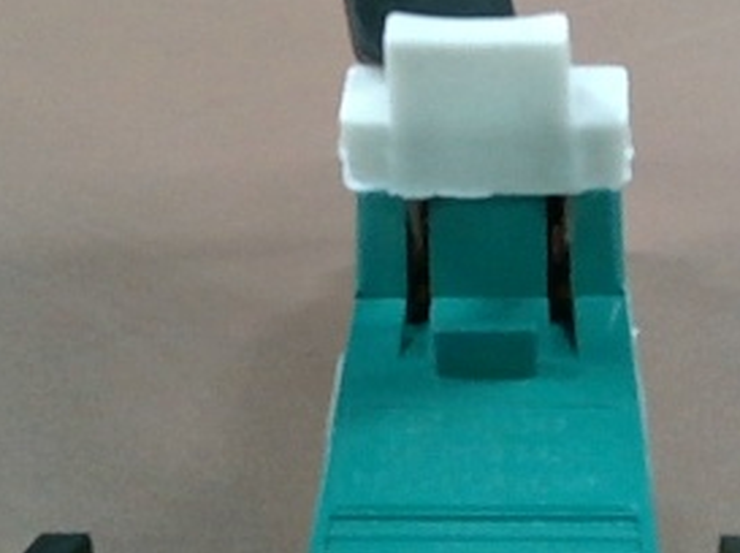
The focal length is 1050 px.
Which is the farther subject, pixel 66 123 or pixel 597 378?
pixel 66 123

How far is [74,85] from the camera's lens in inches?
11.87

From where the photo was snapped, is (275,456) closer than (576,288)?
No

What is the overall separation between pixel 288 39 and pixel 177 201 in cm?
8.6

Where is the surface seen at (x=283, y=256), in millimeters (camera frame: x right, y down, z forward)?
(-18, -5, 230)

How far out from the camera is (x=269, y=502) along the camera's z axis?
0.582ft

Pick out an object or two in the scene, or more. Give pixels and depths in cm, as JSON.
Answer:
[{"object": "switch", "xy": [478, 540], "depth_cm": 12.9}]

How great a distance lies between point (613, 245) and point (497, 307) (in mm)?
20

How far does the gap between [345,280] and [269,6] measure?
14.4 cm

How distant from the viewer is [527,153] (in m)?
0.148

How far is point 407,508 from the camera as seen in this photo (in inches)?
5.27

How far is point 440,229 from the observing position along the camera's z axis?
159 millimetres

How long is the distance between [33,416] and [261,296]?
0.049 meters

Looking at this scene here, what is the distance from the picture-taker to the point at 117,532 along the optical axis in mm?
176

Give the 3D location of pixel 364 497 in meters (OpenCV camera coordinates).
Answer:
(0.000, 0.028, 0.136)

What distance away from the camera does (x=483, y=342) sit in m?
0.149

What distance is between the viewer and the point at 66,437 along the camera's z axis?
0.194 m
